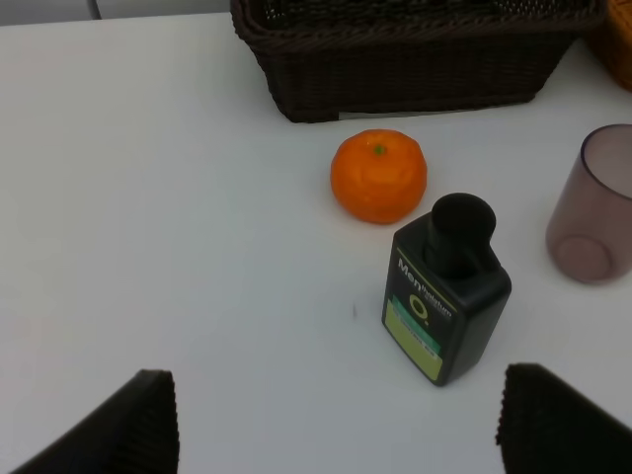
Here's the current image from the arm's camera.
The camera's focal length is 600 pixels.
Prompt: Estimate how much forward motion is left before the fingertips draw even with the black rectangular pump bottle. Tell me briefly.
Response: Close to 0.178 m.

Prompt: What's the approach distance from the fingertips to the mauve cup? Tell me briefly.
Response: The mauve cup: 0.258 m.

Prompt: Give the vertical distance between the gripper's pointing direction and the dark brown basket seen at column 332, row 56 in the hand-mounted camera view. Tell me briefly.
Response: Target offset 0.024 m up.

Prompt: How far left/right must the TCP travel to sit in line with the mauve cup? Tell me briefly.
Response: About 0.171 m to the right, I think.

